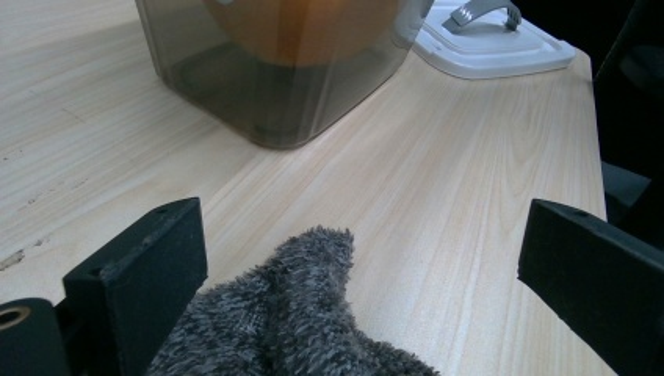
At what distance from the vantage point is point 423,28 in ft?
1.245

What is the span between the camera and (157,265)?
0.220 feet

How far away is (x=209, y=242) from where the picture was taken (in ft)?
0.546

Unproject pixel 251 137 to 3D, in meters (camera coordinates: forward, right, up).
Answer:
(0.217, -0.052, 0.033)

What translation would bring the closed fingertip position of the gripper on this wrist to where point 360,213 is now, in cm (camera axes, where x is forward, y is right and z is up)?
(8.6, 0.7, -0.7)

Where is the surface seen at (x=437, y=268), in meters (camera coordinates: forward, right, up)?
(0.185, 0.058, -0.044)

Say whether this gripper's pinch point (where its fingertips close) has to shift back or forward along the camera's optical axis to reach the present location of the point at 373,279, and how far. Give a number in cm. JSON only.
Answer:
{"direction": "forward", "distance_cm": 5.9}

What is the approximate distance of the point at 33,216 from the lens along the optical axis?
15.6 centimetres

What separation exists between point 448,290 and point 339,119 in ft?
0.459

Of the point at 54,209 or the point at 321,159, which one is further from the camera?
the point at 321,159

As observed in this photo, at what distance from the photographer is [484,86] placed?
1.122 ft

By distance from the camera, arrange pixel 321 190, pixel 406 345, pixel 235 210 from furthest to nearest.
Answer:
pixel 321 190 → pixel 235 210 → pixel 406 345

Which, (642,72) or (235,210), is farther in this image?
(642,72)

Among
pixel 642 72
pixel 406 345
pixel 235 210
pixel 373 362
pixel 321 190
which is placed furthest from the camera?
pixel 642 72

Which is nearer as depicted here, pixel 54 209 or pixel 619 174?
pixel 54 209

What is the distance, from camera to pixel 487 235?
209 millimetres

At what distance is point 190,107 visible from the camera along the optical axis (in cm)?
22.8

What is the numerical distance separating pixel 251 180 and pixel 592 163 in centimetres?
28.9

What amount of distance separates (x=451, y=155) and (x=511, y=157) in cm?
5.6

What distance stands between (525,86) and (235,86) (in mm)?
316

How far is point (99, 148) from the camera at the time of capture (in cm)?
19.0

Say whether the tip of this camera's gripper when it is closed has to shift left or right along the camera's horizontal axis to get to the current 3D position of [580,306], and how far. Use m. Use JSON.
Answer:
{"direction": "right", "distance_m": 0.039}

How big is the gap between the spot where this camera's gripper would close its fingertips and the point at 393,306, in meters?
0.074

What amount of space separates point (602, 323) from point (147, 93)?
0.843 feet

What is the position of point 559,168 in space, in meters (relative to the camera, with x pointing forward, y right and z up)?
(0.275, 0.185, 0.016)

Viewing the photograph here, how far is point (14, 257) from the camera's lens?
14.3 centimetres

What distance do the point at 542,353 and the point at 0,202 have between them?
0.268m
